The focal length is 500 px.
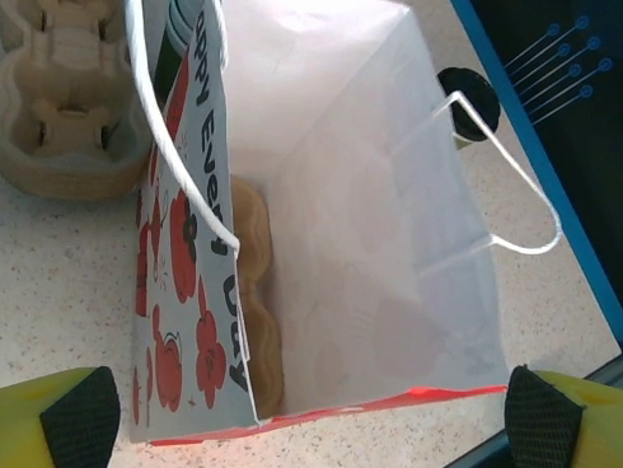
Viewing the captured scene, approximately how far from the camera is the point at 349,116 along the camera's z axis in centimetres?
32.5

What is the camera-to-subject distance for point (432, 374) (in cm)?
25.6

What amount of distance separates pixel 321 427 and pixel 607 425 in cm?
40.2

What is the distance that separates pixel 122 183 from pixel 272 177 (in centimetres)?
12.6

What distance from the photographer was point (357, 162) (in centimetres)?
32.2

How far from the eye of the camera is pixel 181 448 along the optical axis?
1.262ft

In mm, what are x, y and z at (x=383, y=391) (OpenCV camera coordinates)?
(42, 91, 291)

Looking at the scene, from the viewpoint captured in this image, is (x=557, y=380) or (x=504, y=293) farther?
(x=504, y=293)

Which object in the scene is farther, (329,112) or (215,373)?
(329,112)

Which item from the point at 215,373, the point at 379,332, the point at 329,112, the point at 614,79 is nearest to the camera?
the point at 215,373

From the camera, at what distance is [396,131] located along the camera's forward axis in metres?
0.29

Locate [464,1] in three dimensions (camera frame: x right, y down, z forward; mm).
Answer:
(265, -402, 839)

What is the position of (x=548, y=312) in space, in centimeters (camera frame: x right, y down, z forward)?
(30.5, 10.0, 64.2)

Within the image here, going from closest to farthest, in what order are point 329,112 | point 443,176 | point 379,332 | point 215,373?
point 215,373 < point 443,176 < point 379,332 < point 329,112

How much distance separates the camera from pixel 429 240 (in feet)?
0.88

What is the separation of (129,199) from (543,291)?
52.5 cm

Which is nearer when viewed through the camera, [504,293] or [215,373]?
[215,373]

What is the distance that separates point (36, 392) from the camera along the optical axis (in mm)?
80

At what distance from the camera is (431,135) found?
0.27 m

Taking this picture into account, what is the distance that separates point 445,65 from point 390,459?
21.61 inches

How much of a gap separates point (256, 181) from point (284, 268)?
0.275 feet

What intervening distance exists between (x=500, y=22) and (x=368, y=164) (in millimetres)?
655

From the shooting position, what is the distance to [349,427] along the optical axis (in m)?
0.46
